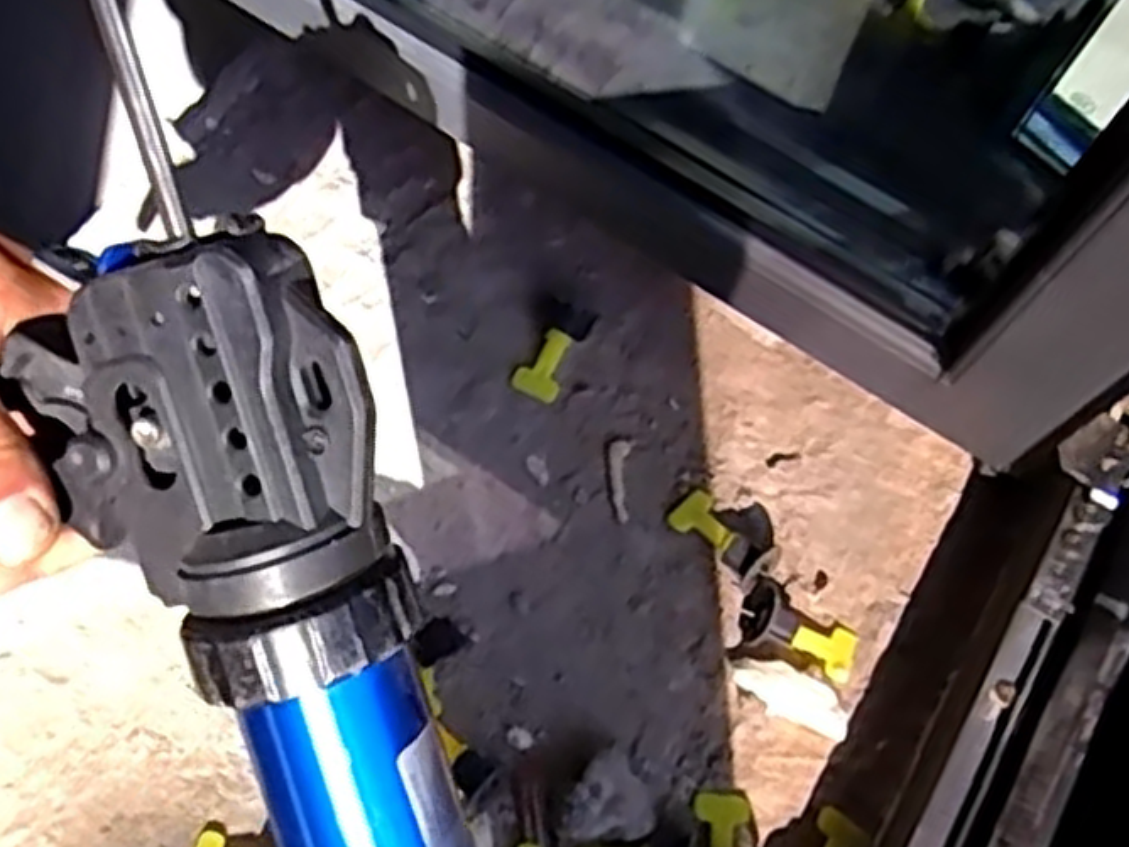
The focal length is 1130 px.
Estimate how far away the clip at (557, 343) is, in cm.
66.4
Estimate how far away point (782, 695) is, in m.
0.584
